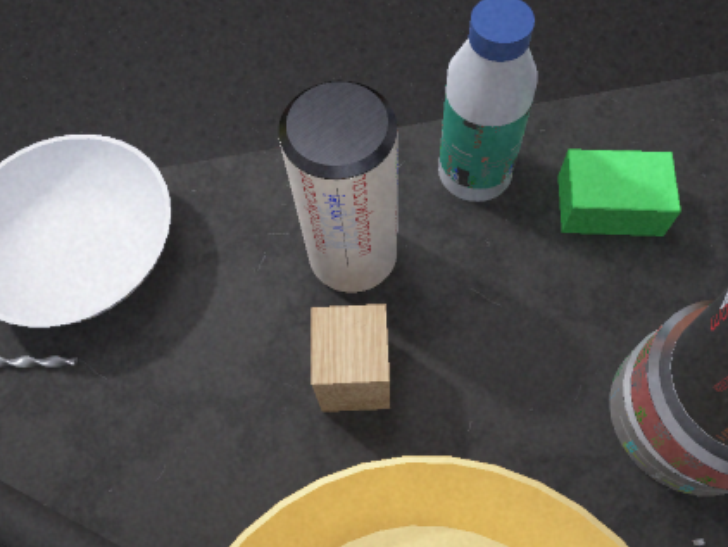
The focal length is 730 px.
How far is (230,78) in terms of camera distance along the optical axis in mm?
1267

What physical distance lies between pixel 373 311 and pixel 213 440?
0.382ft

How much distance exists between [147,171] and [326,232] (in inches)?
5.62

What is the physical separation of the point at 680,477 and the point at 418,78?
1.001 metres

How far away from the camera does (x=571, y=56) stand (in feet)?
4.129

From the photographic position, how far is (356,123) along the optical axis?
1.044 ft

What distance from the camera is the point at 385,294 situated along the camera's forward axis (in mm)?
429

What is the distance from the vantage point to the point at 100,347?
42.3cm

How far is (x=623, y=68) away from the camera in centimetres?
124.3

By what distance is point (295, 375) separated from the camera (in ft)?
1.349

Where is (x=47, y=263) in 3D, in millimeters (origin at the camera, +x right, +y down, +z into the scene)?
(-191, -7, 442)

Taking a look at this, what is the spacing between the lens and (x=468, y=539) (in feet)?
1.208

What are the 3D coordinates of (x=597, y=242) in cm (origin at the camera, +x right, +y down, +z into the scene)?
(14.1, -1.9, 43.8)
